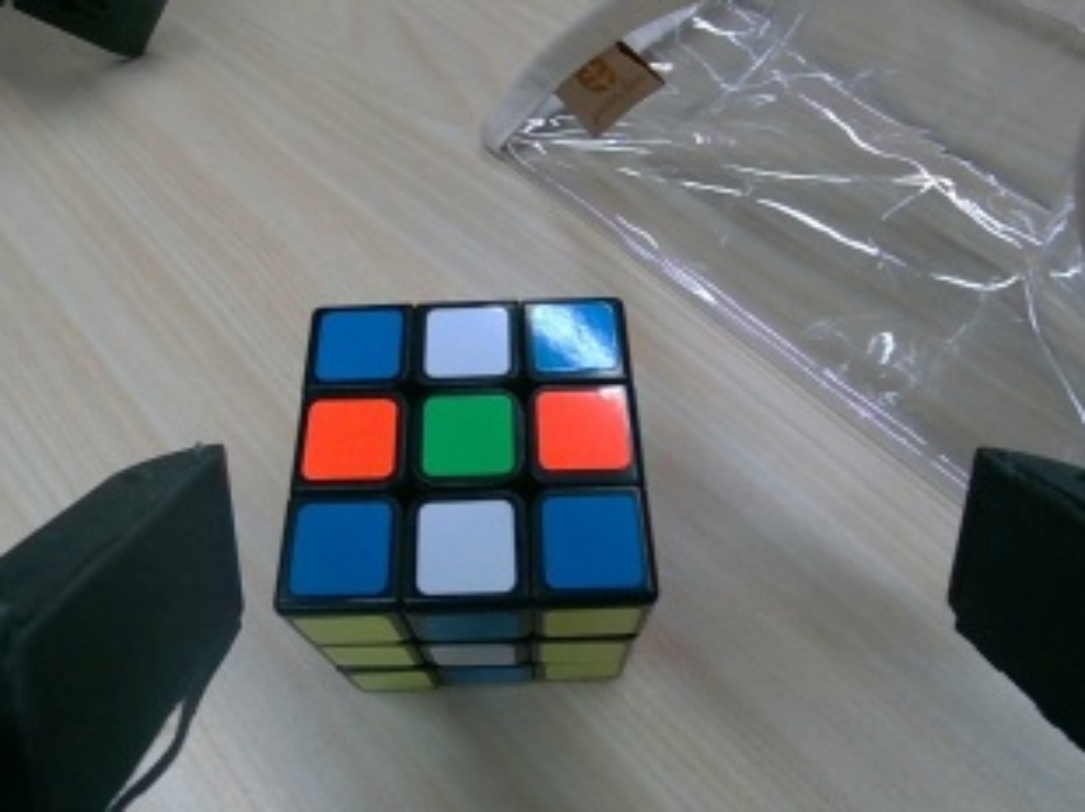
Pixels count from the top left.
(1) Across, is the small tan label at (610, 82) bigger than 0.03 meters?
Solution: no
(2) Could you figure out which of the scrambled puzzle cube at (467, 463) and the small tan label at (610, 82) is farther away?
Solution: The small tan label is further away.
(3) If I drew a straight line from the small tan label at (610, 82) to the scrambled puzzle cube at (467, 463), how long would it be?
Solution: 5.5 inches or so.
